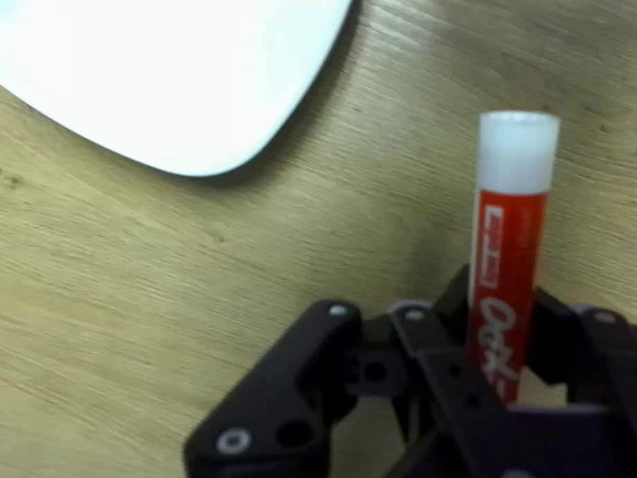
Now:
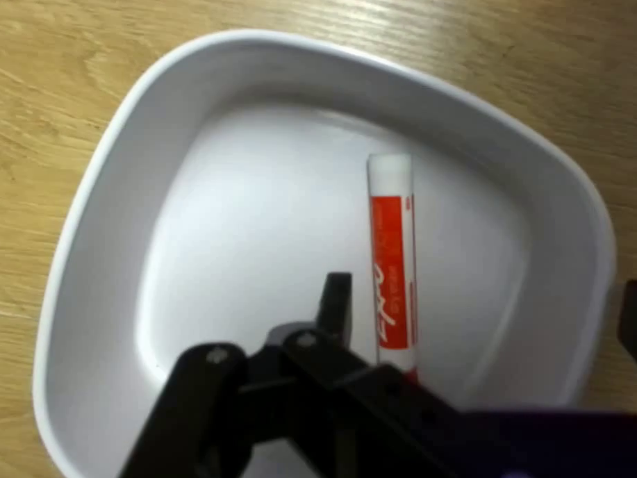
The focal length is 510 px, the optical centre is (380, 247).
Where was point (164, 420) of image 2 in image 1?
on the gripper
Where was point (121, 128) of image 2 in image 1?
out of view
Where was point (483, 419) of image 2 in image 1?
on the gripper
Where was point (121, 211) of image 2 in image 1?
out of view
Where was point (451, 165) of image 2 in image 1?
out of view
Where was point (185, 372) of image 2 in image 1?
on the gripper
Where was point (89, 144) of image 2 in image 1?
out of view
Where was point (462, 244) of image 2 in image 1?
out of view
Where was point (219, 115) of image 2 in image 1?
out of view
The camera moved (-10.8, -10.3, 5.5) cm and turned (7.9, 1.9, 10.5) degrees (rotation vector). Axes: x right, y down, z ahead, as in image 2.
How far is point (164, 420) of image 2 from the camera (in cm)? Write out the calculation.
In image 1: it moves with the camera, so can't triangulate
Estimated depth ≈ 9.0 cm
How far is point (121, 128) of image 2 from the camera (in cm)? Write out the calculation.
In image 1: out of view, so can't triangulate
Estimated depth ≈ 16.1 cm
